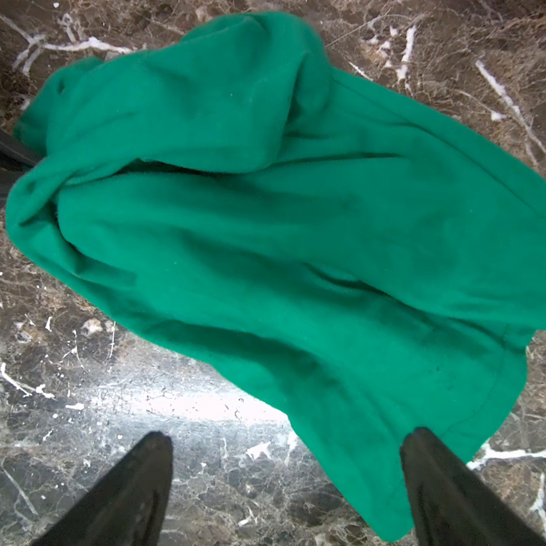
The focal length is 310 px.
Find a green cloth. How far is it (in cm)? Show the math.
Position in the image: (332, 219)
Endpoints: (85, 59), (515, 400)
Size in pixels = √((515 − 85)² + (400 − 59)²) = 549 px
Actual size ≈ 38.5 cm
Depth = focal length × actual size / size in pixels = 310 × 38.5 / 549 = 21.7 cm
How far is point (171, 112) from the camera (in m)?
0.183
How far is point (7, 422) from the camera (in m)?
0.242
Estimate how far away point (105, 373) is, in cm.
24.1
